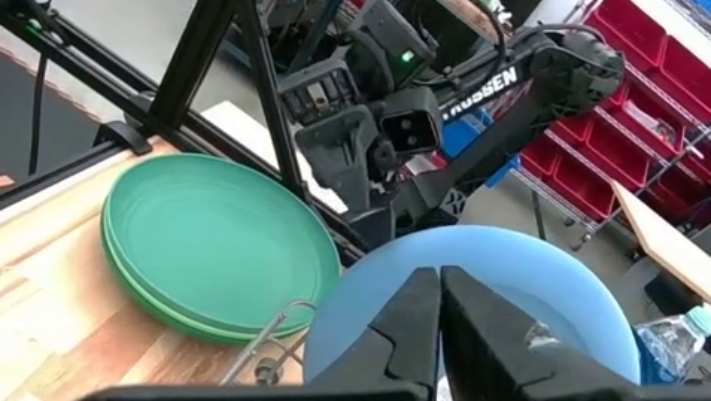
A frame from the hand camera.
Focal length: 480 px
Any idea how far the green plate at (200, 252) is from pixel (155, 240)? No need to be exact. Spell it out.
Answer: Forty-seven millimetres.
Camera-to-green plate at (200, 252) range? No need to be exact. Spell it out.
Answer: Five hundred twenty-nine millimetres.
Give me the direct distance from pixel (42, 191) to pixel (371, 134). No need to be exact. Spell it out.
Answer: Three hundred forty-eight millimetres.
I want to know how far pixel (371, 134) is from the camera. No need to be exact. Spell it out.
Answer: Three hundred eighty-eight millimetres.
What distance is pixel (210, 158) from the camera at? No need to be exact. Spell it out.
Answer: Five hundred eighty-seven millimetres.
Range to pixel (198, 221)? No need to be exact. Spell it out.
Answer: Five hundred fifty-six millimetres.
Between pixel (210, 158) and pixel (142, 351), how far is it? No need to be exact. Spell it out.
Answer: Two hundred thirty-eight millimetres.
Please compute the straight-line distance between pixel (637, 187) and pixel (198, 221). No need to be exact. Spell it out.
Answer: Three thousand four hundred ninety-five millimetres.
